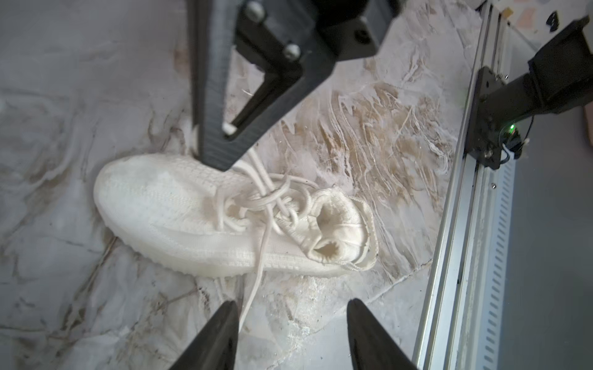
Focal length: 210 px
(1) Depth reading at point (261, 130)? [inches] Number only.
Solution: 4.2
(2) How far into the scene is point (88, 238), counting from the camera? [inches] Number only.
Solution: 6.6
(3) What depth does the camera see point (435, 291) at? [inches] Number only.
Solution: 10.5
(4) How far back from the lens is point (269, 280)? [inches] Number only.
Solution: 8.1
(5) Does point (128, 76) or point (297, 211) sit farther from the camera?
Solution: point (128, 76)
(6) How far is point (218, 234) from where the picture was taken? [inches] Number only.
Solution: 6.3
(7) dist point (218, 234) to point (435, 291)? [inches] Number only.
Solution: 10.9
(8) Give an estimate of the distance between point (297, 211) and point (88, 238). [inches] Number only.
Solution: 6.7
